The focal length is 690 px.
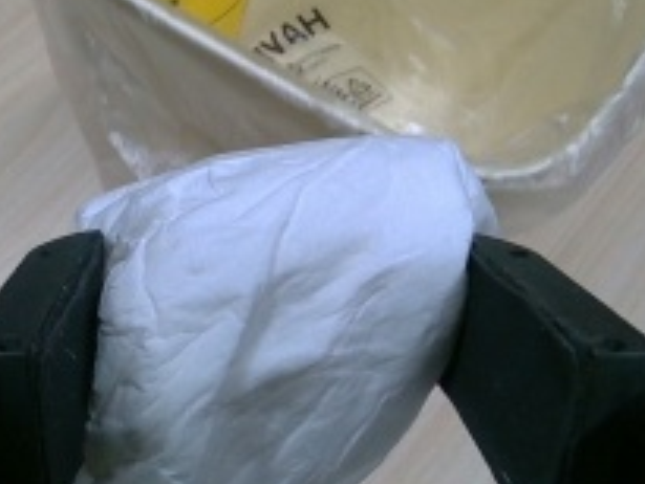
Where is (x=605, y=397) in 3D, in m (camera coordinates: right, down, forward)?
(0.029, 0.016, 0.076)

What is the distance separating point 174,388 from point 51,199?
0.761ft

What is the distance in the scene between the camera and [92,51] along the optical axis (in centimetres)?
17.5

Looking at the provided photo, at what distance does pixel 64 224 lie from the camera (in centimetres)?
28.4

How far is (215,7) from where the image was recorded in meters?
0.287

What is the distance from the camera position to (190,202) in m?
0.092

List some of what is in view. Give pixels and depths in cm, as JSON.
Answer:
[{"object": "crumpled white paper wad", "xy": [278, 347], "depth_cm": 8.8}]

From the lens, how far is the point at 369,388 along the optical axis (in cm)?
9.3

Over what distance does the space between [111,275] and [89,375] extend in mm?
14

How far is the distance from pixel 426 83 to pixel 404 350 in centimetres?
25.6

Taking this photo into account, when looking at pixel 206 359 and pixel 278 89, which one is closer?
pixel 206 359

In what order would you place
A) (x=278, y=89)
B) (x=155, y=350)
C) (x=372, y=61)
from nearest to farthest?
(x=155, y=350)
(x=278, y=89)
(x=372, y=61)

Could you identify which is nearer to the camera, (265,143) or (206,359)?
(206,359)

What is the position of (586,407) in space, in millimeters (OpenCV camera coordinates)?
(27, 17, 76)

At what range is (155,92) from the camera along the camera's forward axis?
17.2cm

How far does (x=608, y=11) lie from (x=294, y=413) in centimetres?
21.3

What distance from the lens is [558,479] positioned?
7.9cm

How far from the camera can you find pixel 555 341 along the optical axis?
0.079 meters
